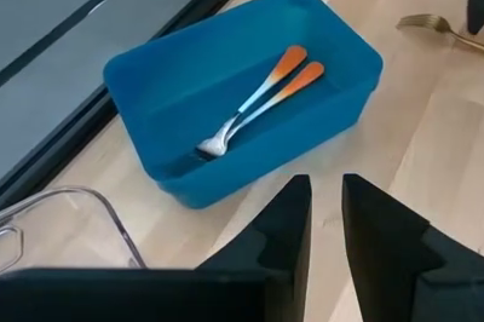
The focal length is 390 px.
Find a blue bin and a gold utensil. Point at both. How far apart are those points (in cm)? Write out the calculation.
Blue bin: at (180, 81), depth ≈ 35.4 cm
Gold utensil: at (427, 21), depth ≈ 40.8 cm
Gap across the image ≈ 25.2 cm
Depth gap = 40.8 − 35.4 = 5.4 cm
Total distance = √(gap across the image² + depth gap²) = √(25.2² + 5.4²) = 25.8 cm
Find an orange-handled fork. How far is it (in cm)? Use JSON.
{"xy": [213, 143], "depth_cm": 30.2}
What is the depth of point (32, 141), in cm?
133.5
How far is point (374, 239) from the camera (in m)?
0.08
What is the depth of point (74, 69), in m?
1.53
